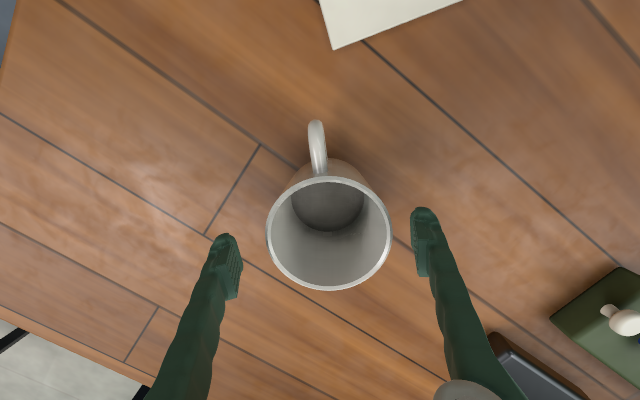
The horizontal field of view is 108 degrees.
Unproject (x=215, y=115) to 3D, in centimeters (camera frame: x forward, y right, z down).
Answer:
(23.2, -10.3, -8.3)

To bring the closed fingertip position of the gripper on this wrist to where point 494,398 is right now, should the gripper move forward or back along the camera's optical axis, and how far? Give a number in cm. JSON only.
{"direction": "back", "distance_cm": 11.8}

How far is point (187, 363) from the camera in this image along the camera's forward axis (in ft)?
0.27

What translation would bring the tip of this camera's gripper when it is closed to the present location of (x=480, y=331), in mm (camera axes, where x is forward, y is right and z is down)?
(-99, 49, 13)

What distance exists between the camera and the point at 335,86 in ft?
0.72

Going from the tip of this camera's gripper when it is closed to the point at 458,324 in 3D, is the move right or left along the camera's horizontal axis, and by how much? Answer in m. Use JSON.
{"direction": "right", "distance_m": 0.044}

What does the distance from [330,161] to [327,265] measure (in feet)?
0.30

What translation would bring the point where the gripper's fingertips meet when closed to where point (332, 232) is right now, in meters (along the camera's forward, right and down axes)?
(0.086, 0.012, 0.007)

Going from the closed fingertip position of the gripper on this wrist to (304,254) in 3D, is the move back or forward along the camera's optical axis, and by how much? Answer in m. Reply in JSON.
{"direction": "forward", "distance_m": 0.035}

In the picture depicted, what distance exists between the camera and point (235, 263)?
15.9 cm

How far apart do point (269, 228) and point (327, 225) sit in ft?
0.35

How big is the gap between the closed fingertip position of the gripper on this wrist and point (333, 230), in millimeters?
89

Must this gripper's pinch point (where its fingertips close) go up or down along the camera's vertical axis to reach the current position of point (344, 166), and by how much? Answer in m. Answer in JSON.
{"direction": "up", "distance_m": 0.058}

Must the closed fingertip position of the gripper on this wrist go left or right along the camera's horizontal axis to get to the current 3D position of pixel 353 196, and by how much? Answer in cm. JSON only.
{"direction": "right", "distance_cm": 3.3}

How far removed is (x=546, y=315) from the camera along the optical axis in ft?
0.98

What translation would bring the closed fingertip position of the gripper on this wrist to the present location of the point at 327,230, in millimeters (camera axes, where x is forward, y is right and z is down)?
(88, 6, 5)

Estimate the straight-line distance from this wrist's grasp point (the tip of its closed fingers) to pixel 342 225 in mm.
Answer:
88

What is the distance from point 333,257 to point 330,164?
8.4 centimetres

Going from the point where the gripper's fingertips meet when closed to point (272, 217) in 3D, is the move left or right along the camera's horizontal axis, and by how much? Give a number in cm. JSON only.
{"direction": "left", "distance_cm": 3.5}

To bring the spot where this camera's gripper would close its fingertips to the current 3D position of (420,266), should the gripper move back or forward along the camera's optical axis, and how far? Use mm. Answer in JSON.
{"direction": "back", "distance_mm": 39}
